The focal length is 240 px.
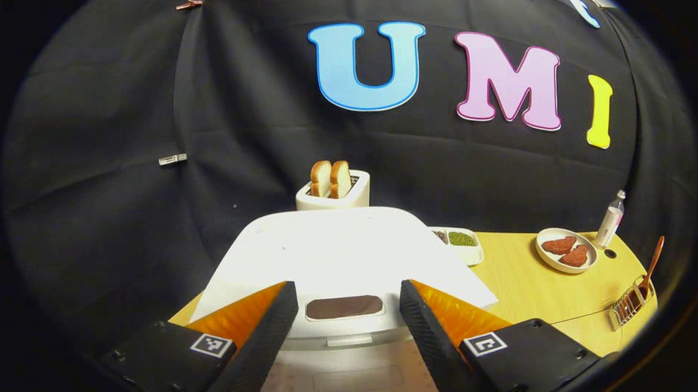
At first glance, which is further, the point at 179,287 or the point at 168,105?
the point at 179,287

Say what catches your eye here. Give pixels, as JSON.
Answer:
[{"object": "worktop", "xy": [533, 284]}, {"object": "toaster", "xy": [353, 197]}]

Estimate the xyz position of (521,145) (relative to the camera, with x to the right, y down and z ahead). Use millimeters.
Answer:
(500, -159, 528)

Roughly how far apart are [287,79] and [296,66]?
52 millimetres

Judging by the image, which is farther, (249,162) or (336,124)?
(249,162)

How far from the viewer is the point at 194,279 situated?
734mm

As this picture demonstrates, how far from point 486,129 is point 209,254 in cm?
110.8

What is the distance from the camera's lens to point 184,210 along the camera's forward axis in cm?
70.7

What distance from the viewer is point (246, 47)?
0.55 meters

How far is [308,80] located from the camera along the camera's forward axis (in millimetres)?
589

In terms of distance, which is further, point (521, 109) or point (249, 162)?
point (249, 162)

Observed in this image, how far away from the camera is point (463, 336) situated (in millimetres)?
78

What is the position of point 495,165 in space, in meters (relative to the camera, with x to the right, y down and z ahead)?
(0.426, -0.096, 0.577)

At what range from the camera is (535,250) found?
476 mm

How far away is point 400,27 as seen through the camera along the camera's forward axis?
476 mm

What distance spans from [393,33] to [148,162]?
2.848 feet

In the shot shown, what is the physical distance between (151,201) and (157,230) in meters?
0.12

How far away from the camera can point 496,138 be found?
54.9cm
